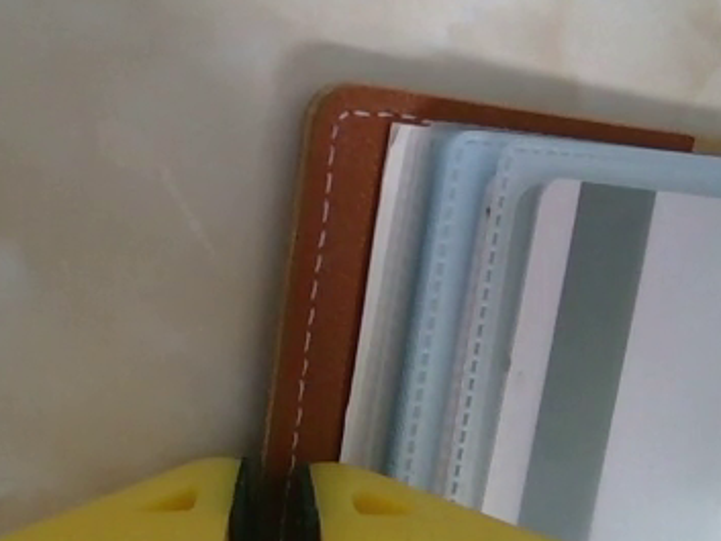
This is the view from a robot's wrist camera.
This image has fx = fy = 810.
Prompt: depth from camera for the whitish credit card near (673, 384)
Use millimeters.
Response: 114 millimeters.

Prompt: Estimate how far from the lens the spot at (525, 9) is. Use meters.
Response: 0.101 meters.

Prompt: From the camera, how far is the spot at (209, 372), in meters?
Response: 0.092 meters.

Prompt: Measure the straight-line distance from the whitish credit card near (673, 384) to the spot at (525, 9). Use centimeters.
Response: 5.4 centimeters.

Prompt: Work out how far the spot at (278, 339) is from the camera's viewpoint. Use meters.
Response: 0.093 meters.

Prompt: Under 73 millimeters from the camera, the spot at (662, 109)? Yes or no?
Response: No.

